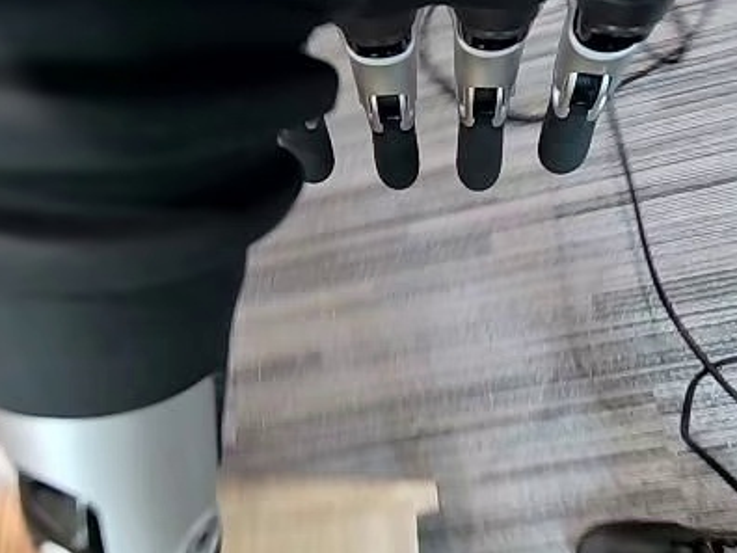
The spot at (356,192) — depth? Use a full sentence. As far as I can tell, the spot at (356,192) is 71.5 cm from the camera.
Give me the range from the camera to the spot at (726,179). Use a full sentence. The distance from the camera to the spot at (726,179) is 59.8 cm.
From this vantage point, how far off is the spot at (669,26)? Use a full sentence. The spot at (669,26) has a depth from the camera of 67.1 cm.
